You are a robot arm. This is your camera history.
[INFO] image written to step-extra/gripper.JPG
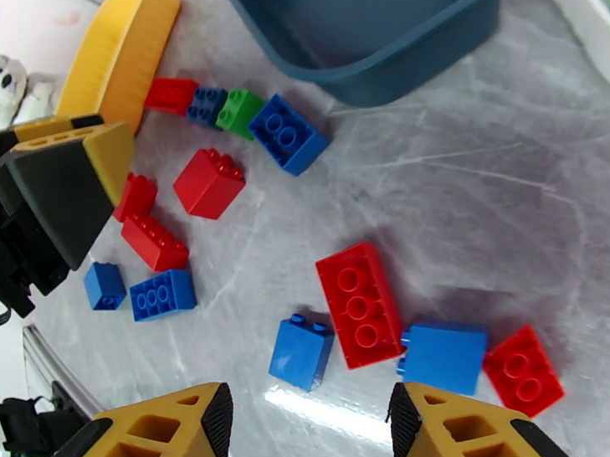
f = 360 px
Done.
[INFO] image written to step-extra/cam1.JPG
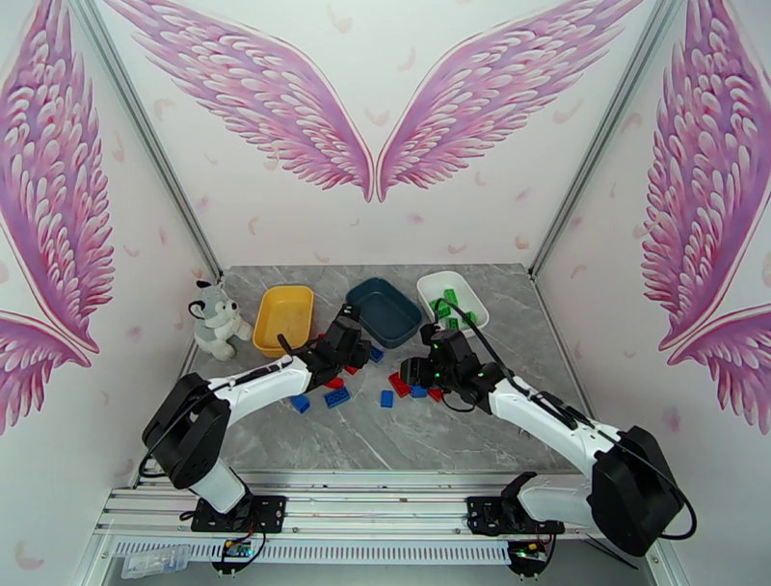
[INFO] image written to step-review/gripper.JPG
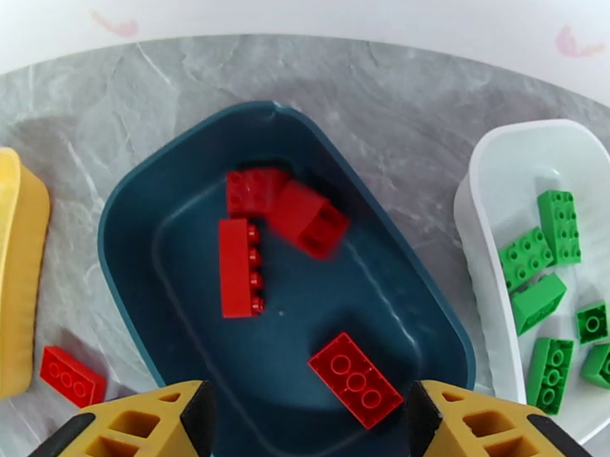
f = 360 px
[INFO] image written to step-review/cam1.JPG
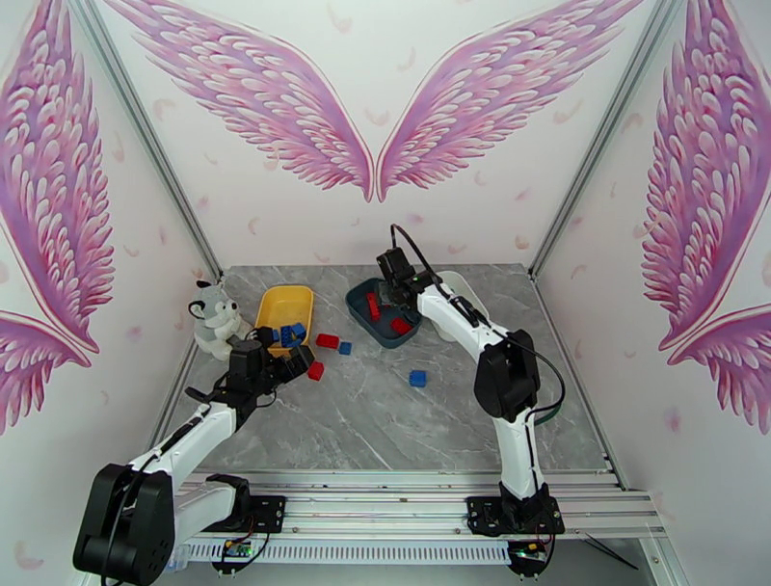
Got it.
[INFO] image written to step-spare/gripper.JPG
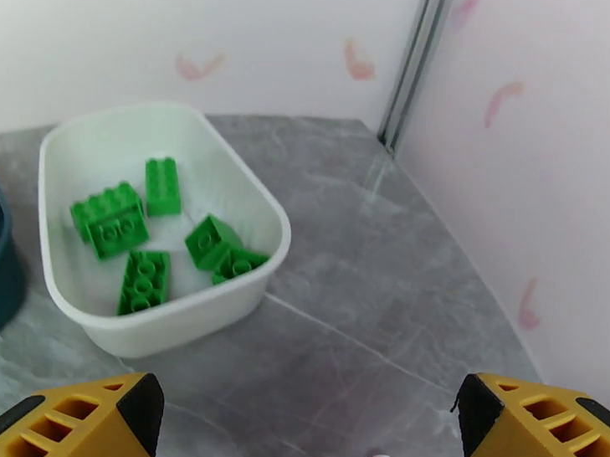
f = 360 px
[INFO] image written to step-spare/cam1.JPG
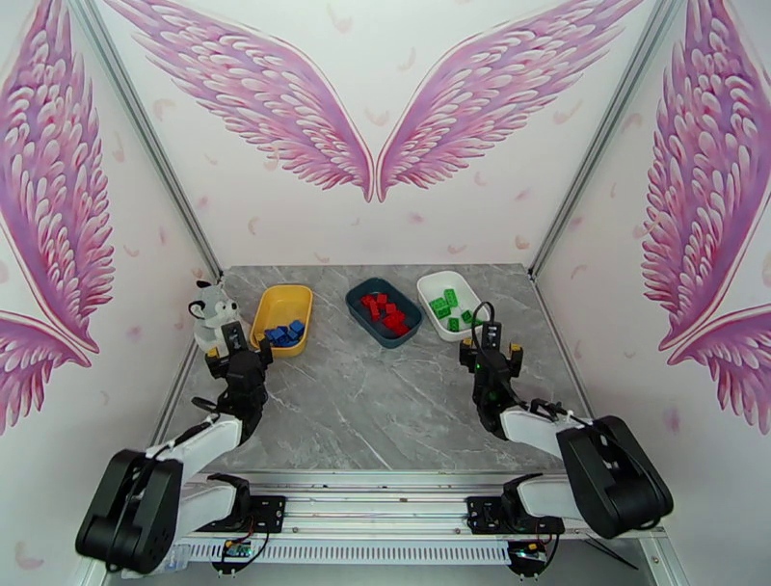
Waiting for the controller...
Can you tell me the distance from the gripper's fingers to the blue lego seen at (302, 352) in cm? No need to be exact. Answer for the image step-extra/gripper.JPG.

12 cm

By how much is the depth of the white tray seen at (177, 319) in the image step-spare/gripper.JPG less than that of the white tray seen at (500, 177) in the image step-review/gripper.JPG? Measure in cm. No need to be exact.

9 cm

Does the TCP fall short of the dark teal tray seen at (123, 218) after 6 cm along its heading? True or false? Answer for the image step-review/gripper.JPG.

true

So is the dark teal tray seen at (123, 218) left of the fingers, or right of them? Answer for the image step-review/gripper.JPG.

left

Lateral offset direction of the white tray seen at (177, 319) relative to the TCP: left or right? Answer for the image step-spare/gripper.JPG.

left

